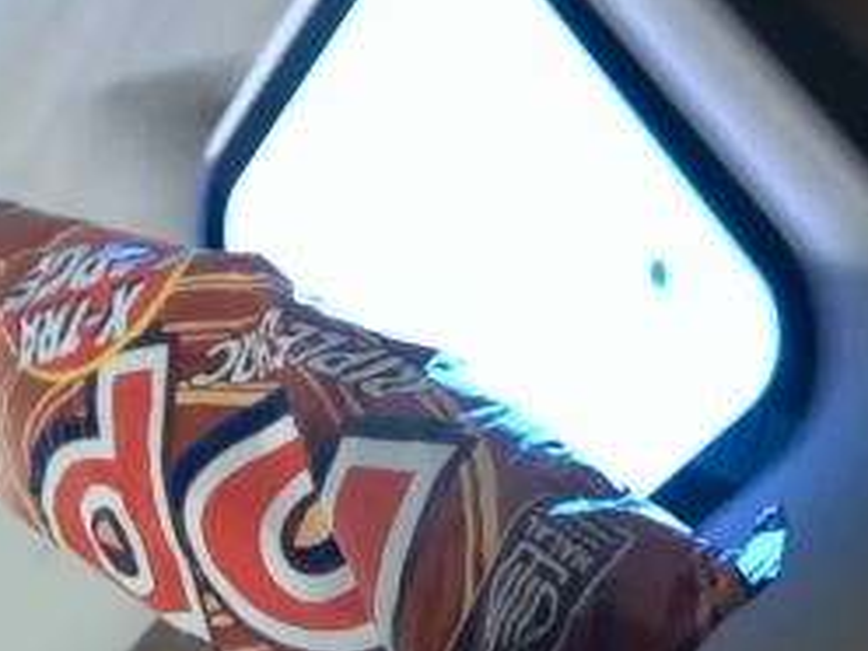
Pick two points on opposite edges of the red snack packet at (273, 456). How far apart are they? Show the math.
Actual span ~ 3.0 cm
Endpoints: (182, 628), (345, 322)
Apparent span = sqrt((345 - 182)**2 + (628 - 322)**2) = 347 px
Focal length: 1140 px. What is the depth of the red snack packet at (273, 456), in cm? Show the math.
Depth = focal length * actual span / apparent span = 1140 * 3.0 / 347 = 9.9 cm
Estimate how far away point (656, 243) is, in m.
0.11
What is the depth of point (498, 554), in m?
0.07
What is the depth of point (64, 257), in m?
0.12
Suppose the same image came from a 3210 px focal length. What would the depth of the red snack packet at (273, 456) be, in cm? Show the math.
Depth = focal length * actual span / apparent span = 3210 * 3.0 / 347 = 27.8 cm
